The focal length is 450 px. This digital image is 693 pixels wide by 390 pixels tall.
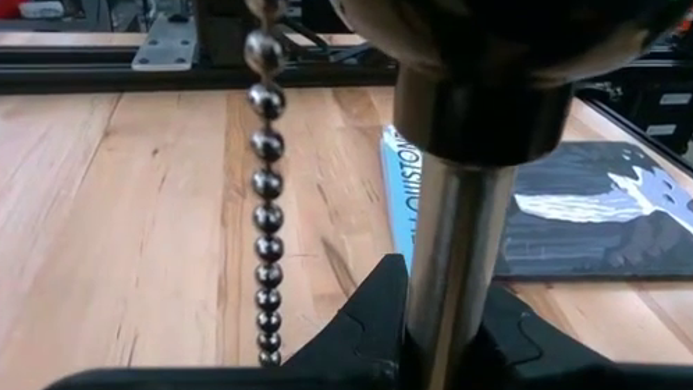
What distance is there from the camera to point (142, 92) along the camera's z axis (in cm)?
43.2

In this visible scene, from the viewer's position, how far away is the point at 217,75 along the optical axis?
43.4 centimetres

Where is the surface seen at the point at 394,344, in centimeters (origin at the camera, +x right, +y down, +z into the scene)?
(0.7, 2.1, 6.3)

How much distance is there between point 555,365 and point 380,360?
22 mm

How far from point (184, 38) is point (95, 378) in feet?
1.651

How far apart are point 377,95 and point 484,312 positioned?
1.254 ft

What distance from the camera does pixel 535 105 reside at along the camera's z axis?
51 millimetres

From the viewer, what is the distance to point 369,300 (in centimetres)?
7.7

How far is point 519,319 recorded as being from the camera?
0.225ft

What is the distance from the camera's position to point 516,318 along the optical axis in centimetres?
6.9

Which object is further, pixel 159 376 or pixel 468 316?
pixel 468 316

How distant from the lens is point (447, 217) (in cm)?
6.0

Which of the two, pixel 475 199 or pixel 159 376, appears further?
pixel 475 199

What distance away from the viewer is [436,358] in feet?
0.227

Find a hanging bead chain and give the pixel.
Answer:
(267, 181)

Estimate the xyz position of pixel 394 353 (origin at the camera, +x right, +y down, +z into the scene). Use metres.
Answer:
(0.007, 0.021, 0.061)

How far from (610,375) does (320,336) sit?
1.52 inches
